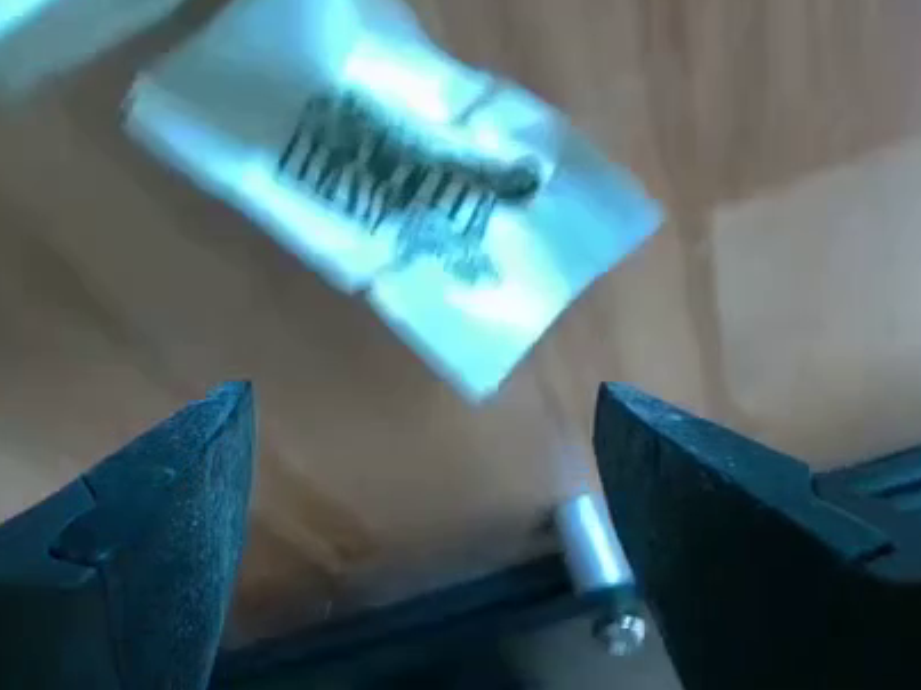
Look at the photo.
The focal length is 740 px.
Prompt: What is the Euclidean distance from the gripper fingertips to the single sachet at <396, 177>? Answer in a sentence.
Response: The gap from the gripper tips to the single sachet at <396, 177> is around 3.6 cm.

